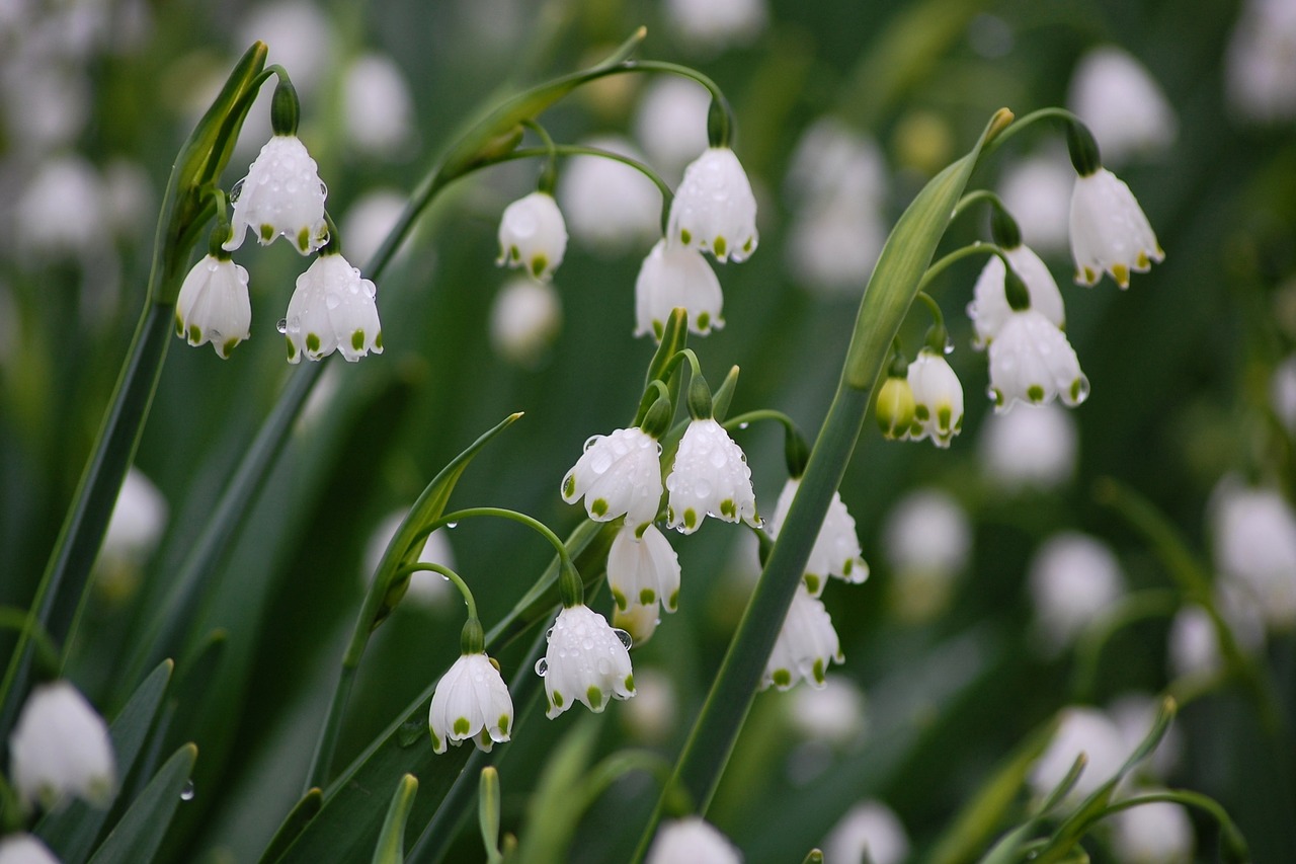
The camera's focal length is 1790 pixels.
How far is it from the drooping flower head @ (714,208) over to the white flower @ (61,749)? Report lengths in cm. 14.5 cm.
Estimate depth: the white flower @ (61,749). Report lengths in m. 0.293 m.
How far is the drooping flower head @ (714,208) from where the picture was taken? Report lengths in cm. 32.2 cm.
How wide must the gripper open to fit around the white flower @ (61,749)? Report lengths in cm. 1.7 cm.
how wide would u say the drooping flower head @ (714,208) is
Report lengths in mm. 15 mm.
